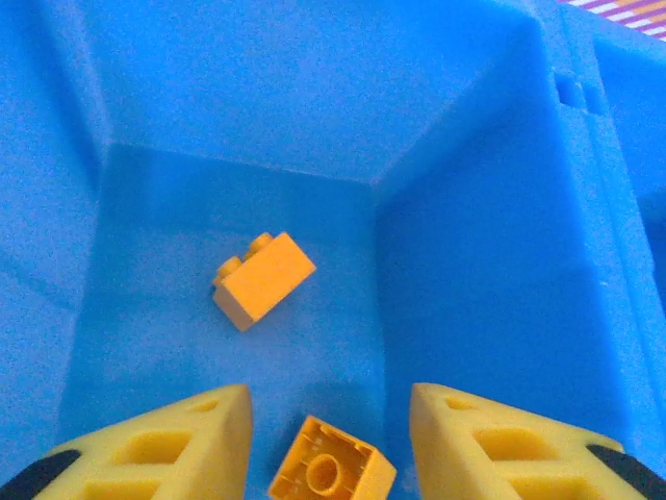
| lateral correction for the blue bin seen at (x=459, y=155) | Right |
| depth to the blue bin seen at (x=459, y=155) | 15.2 cm |
